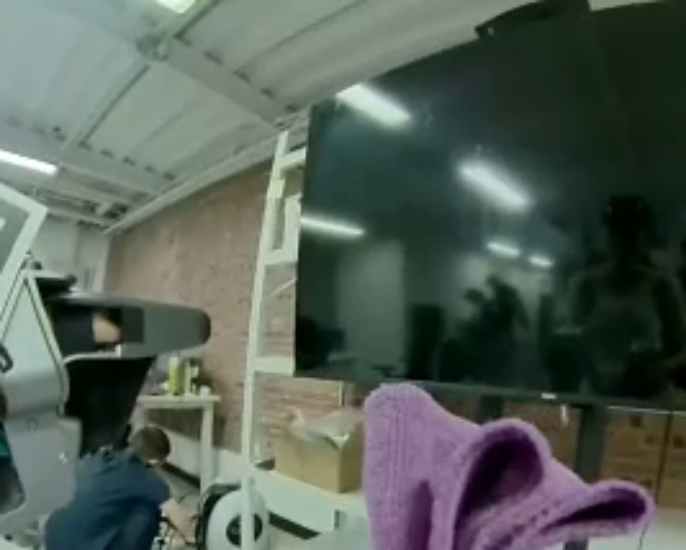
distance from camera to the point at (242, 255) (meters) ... 3.01
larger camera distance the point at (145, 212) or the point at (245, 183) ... point at (145, 212)
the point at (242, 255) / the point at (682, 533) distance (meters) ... 3.02
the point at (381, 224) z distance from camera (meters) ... 0.82
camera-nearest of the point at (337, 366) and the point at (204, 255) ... point at (337, 366)
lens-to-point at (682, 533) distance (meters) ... 0.68
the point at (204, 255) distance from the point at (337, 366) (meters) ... 2.87
